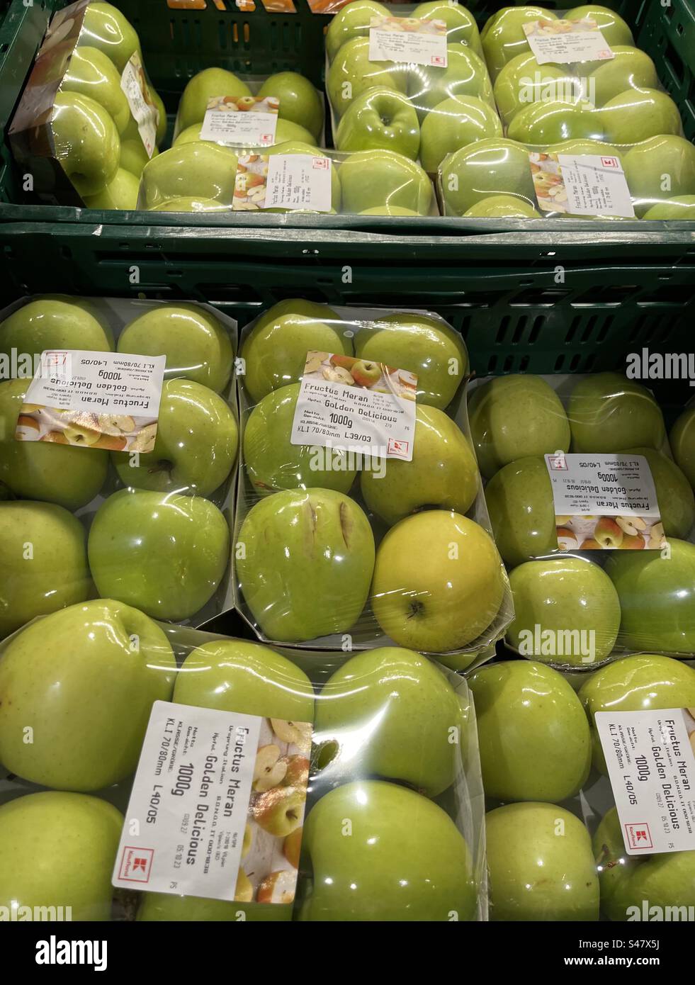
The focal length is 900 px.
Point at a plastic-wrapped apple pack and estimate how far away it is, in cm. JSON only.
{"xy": [363, 485], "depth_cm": 51.8}
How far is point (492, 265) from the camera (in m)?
0.573
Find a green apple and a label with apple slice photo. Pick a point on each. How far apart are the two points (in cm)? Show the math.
Green apple: pixel (386, 859), depth ≈ 38.7 cm
Label with apple slice photo: pixel (217, 806), depth ≈ 39.2 cm
Difference across the image ≈ 7.6 cm
Depth difference = 39.2 − 38.7 = 0.5 cm
Distance = √(difference across the image² + depth difference²) = √(7.6² + 0.5²) = 7.6 cm
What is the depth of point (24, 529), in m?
0.461
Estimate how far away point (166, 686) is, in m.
0.424
